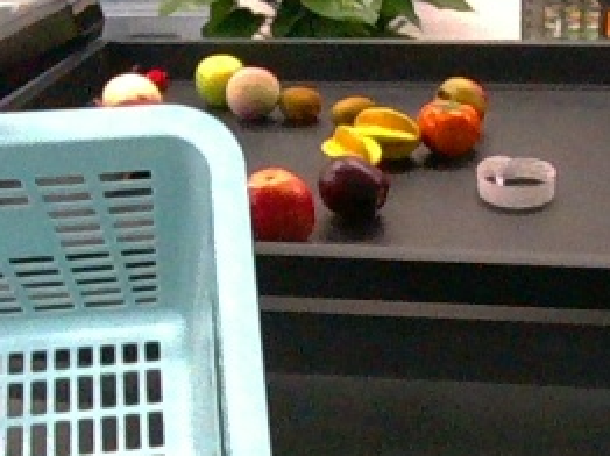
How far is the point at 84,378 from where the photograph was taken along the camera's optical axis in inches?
22.41

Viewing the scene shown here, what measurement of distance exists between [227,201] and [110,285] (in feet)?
0.512

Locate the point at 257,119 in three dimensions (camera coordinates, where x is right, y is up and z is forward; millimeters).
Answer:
(-67, 160, 1413)

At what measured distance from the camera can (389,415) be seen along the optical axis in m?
0.783

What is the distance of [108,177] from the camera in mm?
472

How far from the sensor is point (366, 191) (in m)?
1.099

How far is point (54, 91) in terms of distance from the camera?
1443 mm

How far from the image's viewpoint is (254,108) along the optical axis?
4.598ft

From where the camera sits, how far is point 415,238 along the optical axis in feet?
3.484

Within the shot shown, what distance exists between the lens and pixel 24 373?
22.26 inches

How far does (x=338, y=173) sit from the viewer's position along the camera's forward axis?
1109 mm

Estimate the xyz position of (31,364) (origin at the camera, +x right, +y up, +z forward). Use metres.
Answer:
(-0.159, -0.081, 0.569)

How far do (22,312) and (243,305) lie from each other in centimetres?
21.8

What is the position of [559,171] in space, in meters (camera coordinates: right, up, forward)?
(0.332, 0.075, 1.182)
